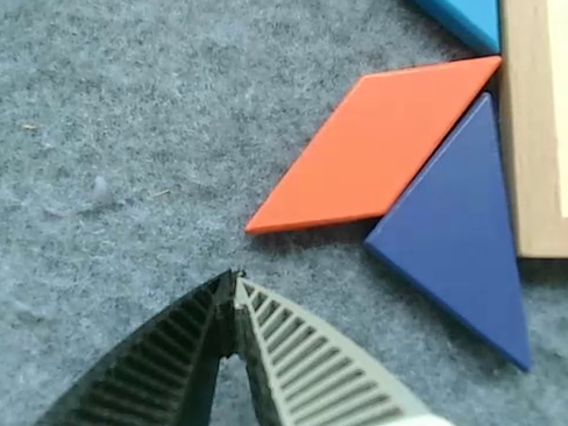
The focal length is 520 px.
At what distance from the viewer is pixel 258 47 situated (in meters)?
0.141

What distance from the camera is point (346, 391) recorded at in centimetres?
8.8

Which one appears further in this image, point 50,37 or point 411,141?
point 50,37

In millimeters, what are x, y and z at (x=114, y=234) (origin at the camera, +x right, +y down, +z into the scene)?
(-45, 6, 139)

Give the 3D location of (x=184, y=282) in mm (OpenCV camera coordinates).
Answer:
(-26, 18, 137)

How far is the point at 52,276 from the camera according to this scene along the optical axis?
140mm

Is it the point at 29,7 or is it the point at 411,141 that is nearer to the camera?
the point at 411,141

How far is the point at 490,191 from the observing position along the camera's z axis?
0.408 feet

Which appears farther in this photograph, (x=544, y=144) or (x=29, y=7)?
(x=29, y=7)

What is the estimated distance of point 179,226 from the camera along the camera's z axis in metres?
0.138

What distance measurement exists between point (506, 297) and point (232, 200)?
0.070 meters

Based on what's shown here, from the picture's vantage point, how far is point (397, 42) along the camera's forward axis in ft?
0.455

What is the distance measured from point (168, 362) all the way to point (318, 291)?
1.91 inches

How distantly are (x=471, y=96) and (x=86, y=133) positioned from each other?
0.100m

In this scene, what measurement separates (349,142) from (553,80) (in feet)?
0.167

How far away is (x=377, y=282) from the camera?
0.437 feet

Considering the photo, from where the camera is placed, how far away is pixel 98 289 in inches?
5.44

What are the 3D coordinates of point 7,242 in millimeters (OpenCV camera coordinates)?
(-76, 8, 142)

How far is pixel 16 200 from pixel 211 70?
0.211 feet

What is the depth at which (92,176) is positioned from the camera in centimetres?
14.1

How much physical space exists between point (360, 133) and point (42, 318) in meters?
0.096
